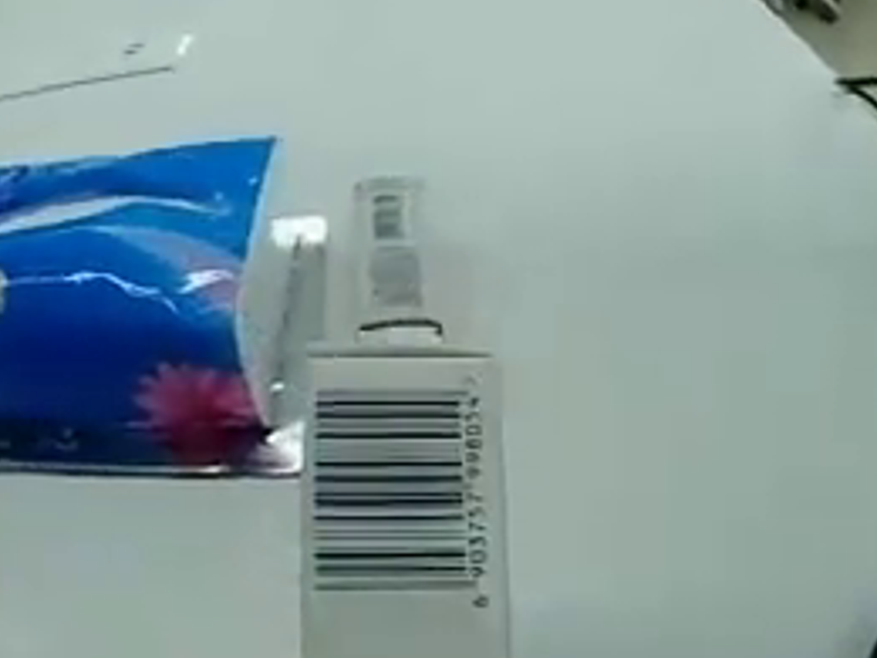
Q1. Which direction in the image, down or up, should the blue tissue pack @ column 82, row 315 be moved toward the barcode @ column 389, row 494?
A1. down

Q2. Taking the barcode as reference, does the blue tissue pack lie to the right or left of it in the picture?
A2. left

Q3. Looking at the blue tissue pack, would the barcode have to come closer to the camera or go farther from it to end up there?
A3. farther

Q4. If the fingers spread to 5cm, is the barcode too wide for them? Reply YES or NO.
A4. NO

